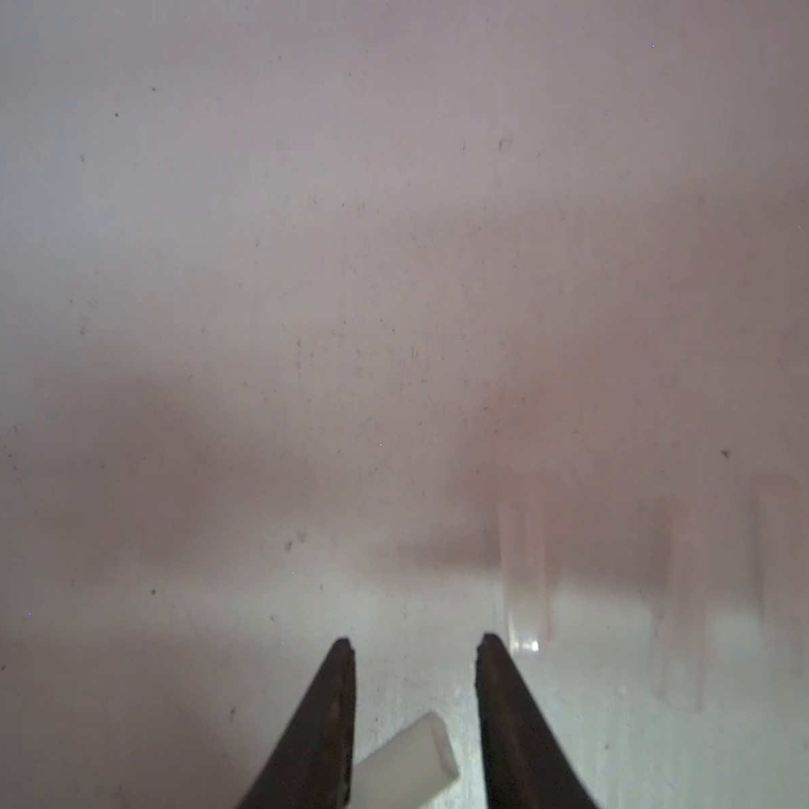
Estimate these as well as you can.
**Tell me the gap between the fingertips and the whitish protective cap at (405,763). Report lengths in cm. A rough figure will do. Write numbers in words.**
Seven centimetres

